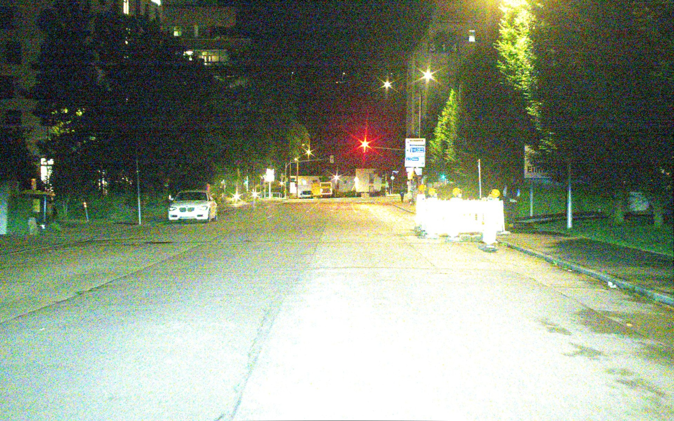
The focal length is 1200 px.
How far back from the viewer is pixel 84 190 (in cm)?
5154

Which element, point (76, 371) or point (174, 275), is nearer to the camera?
point (76, 371)

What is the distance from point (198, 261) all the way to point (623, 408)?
1591 cm

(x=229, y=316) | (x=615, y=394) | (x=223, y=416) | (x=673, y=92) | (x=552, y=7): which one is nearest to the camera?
(x=223, y=416)

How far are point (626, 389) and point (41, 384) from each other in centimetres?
442

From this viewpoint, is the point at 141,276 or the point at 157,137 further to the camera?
the point at 157,137

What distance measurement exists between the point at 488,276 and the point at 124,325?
8785 mm

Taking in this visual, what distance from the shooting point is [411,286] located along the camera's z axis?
1770cm

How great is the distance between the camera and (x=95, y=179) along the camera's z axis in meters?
50.9

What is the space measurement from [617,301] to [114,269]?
31.2 ft

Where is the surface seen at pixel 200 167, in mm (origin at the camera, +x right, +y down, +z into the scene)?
(-8749, -2534, 78290)

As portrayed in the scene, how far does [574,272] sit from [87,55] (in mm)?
38424

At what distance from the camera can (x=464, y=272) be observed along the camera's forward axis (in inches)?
813

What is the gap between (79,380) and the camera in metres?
9.13

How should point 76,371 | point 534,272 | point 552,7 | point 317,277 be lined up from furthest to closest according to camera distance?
point 552,7
point 534,272
point 317,277
point 76,371

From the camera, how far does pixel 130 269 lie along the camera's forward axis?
2165cm

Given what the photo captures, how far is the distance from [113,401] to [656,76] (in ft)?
57.2

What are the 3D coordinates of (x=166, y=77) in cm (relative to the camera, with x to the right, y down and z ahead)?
(-812, -621, 5815)

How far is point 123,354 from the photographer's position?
10465 mm

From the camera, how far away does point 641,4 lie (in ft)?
77.0

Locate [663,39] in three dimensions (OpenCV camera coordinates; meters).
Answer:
(6.20, -3.12, 22.64)

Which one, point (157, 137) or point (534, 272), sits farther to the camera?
point (157, 137)

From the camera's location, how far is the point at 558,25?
29.1 meters
